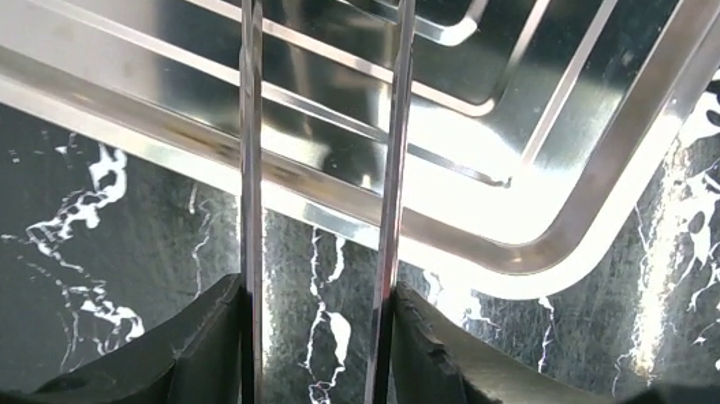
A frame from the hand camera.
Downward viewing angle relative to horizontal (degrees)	74 deg
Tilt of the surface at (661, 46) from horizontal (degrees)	22 deg
